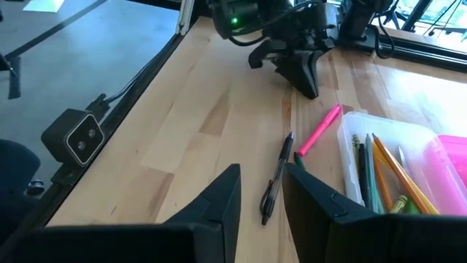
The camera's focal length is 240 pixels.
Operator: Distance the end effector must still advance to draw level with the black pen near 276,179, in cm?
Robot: 15 centimeters
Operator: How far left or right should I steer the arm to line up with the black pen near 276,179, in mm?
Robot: Right: 36 millimeters
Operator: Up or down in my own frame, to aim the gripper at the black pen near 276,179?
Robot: Down
